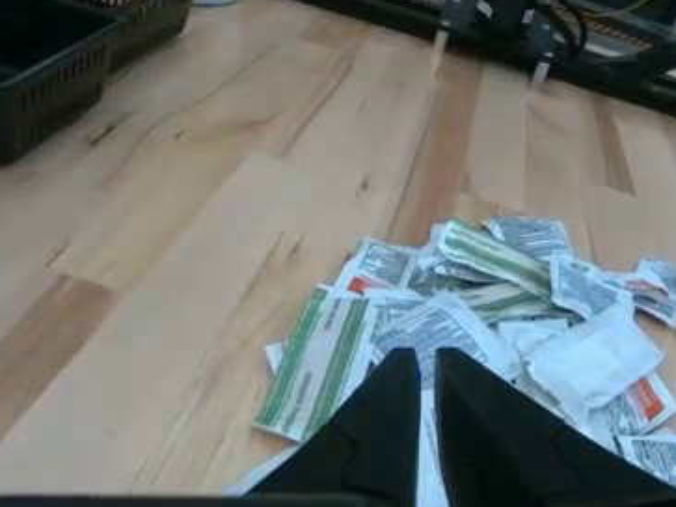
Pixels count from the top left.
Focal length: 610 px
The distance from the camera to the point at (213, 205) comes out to thirty-three centimetres.
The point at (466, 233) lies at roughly thirty-three centimetres from the camera.
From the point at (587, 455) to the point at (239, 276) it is twenty-four centimetres.
